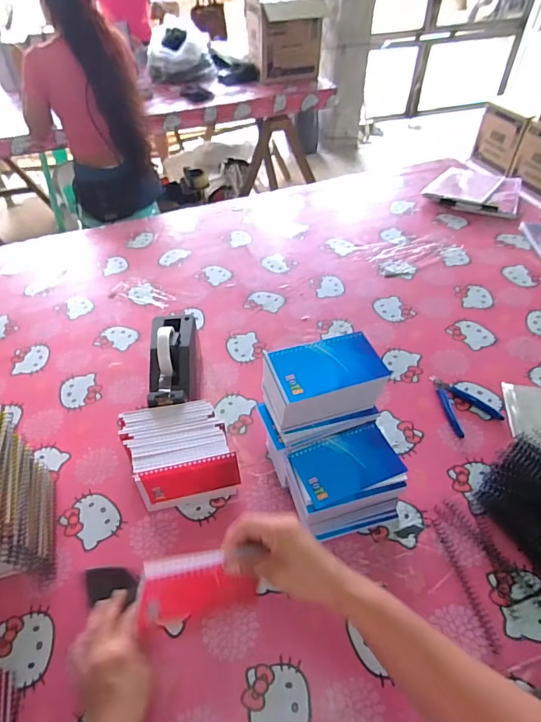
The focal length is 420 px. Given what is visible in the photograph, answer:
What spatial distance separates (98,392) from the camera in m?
0.749

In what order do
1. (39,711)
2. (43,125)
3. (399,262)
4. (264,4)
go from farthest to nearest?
(264,4) → (43,125) → (399,262) → (39,711)

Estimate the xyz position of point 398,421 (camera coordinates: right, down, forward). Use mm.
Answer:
(207, 99, 706)

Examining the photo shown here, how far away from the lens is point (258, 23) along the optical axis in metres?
1.996

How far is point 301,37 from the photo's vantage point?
1932mm

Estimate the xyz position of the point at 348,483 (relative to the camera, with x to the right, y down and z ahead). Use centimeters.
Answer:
(9.7, 15.4, 53.3)

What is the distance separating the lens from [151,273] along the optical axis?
1002 mm

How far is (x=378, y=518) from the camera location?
58.8 centimetres

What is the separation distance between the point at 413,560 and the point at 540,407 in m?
0.353

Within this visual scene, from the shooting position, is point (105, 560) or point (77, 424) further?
point (77, 424)

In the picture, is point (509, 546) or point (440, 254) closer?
point (509, 546)

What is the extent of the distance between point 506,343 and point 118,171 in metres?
1.435

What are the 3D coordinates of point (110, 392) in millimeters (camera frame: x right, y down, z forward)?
(-292, 58, 748)

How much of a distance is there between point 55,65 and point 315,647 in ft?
5.716

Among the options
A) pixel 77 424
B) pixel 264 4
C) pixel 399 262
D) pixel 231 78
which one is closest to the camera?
pixel 77 424

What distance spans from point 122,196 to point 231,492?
1.416 meters

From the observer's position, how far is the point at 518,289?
0.949 m

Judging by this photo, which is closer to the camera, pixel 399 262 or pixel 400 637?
pixel 400 637

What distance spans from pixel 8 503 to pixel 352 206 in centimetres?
118.1

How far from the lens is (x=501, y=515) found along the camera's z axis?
22.79 inches

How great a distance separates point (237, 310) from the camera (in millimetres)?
906

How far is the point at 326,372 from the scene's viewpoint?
0.523 metres

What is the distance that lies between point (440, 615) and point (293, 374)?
13.35 inches
